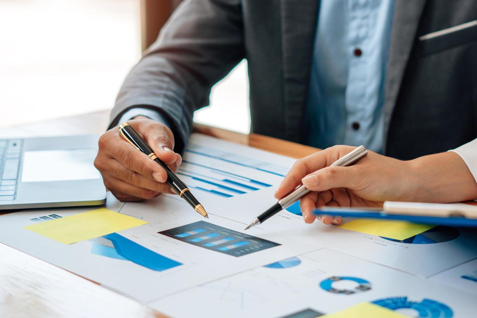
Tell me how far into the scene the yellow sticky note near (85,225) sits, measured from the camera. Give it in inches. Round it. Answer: Close to 29 in.
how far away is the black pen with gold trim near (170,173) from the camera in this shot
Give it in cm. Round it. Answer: Maybe 77 cm.
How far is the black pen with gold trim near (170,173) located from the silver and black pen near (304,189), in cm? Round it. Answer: Approximately 12 cm.
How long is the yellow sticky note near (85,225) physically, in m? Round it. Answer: It comes to about 0.10 m.
